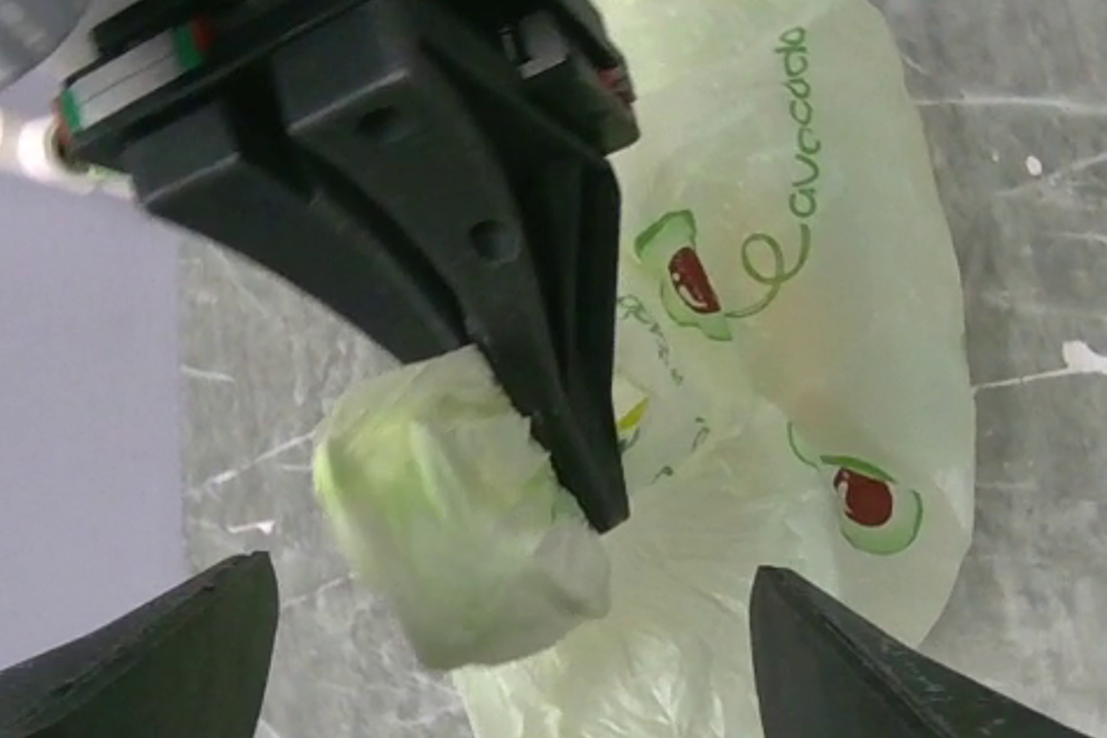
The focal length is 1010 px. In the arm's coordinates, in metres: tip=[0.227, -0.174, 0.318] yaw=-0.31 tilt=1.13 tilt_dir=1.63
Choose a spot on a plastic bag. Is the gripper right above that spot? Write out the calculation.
Plastic bag: pixel (792, 367)
Going straight down, the gripper lands at: (1015, 594)
Offset right in the image: about -0.037 m
Offset up in the image: about 0.072 m
Image right, in the arm's axes = (cos(yaw), sin(yaw)) = (cos(-0.31), sin(-0.31)) = (0.952, -0.305)
Image up, in the arm's axes = (-sin(yaw), cos(yaw)) = (0.305, 0.952)
Move = offset right * image right + offset up * image up = -0.037 * (0.952, -0.305) + 0.072 * (0.305, 0.952) = (-0.013, 0.080) m
Target = tip + move = (0.227, -0.174) + (-0.013, 0.080) = (0.214, -0.094) m
Distance to move = sqrt((-0.013)^2 + 0.080^2) = 0.081 m
Lined up (within 0.02 m)? 0.081 >= 0.02, so no
